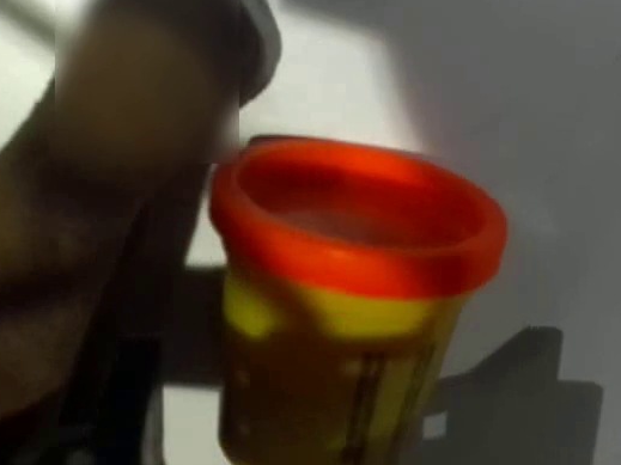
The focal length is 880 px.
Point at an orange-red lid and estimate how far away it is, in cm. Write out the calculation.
Position in the image: (359, 264)
Edges: (210, 197), (505, 242)
Size in the image = √((505 - 210)² + (242 - 197)²) = 298 px
Physical size ≈ 5.0 cm
Depth = focal length · physical size / size in the image = 880 · 5.0 / 298 = 14.8 cm
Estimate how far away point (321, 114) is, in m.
0.179
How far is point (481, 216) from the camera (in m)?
0.155
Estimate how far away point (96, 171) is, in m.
0.134
